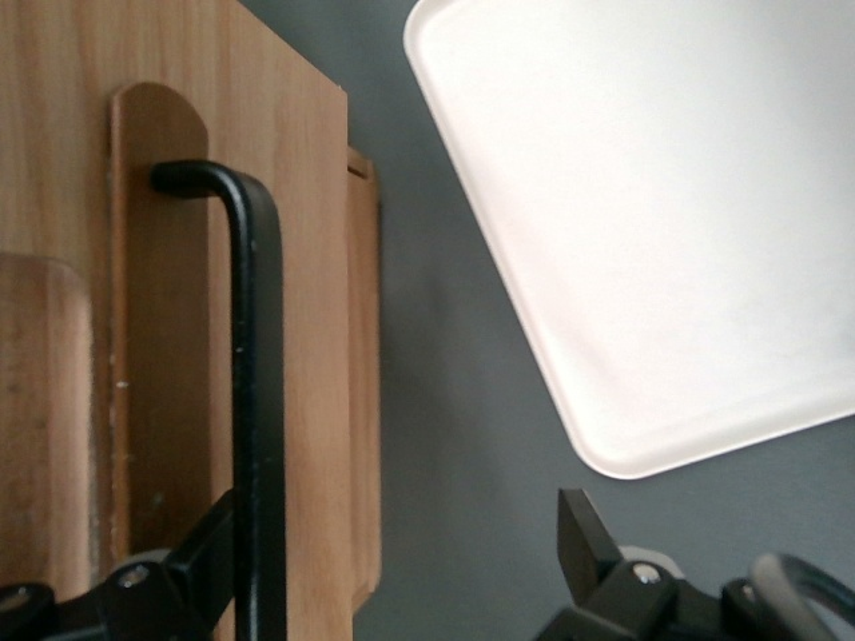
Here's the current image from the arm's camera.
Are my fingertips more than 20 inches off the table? no
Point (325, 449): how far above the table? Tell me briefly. Its height is 7.5 inches.
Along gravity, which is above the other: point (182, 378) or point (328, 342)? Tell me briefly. Point (182, 378) is higher.
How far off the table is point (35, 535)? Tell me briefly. It's 11.6 inches up.
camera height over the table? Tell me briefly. The camera is at 14.9 inches.
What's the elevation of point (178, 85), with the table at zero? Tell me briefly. Its height is 10.1 inches.
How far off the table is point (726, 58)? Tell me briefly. Its height is 0.0 inches.
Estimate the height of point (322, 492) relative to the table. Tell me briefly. It's 7.7 inches up.
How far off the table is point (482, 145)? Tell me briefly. Its height is 0.0 inches.
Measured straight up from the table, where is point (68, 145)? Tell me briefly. Its height is 11.4 inches.
